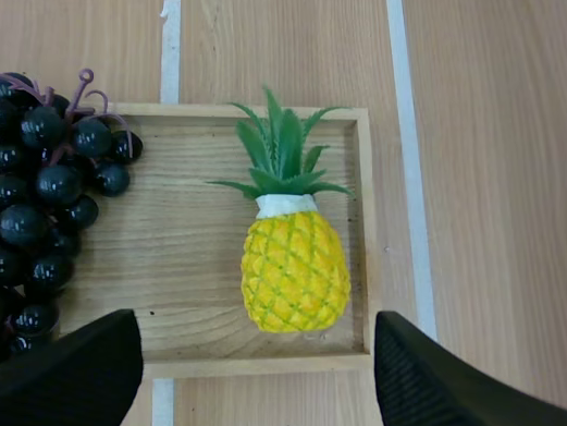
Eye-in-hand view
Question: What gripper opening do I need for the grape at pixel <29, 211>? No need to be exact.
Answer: 2 cm

